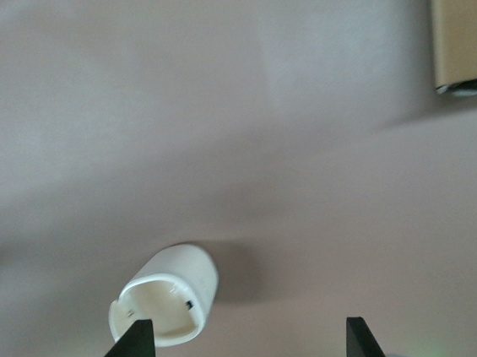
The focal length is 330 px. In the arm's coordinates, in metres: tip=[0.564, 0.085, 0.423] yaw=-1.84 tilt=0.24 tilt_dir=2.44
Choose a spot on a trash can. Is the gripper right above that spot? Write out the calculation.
Trash can: pixel (170, 291)
Spot straight below the gripper: (293, 150)
Offset right in the image ≈ -0.203 m
Offset up in the image ≈ -0.218 m
Image right, in the arm's axes = (cos(yaw), sin(yaw)) = (cos(-1.84), sin(-1.84)) = (-0.266, -0.964)
Image up, in the arm's axes = (-sin(yaw), cos(yaw)) = (0.964, -0.266)
Move = offset right · image right + offset up · image up = -0.203 · (-0.266, -0.964) + (-0.218) · (0.964, -0.266) = (-0.156, 0.254) m
Target = tip + move = (0.564, 0.085) + (-0.156, 0.254) = (0.408, 0.339) m
Length of the move = √((-0.156)² + 0.254²) = 0.298 m
Lined up (within 0.02 m)? 0.298 ≥ 0.02, so no
